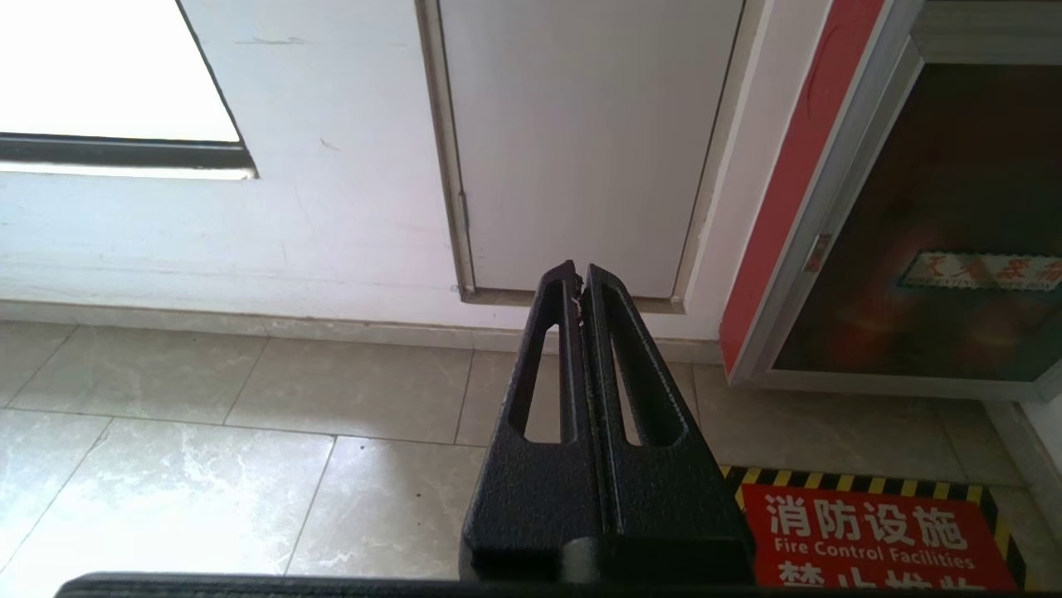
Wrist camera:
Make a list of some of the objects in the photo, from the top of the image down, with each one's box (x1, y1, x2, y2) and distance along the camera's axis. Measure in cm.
1. window: [0, 0, 255, 179]; 110.7 cm
2. white access door: [441, 0, 742, 297]; 103.8 cm
3. red floor sign: [743, 484, 1017, 591]; 113.9 cm

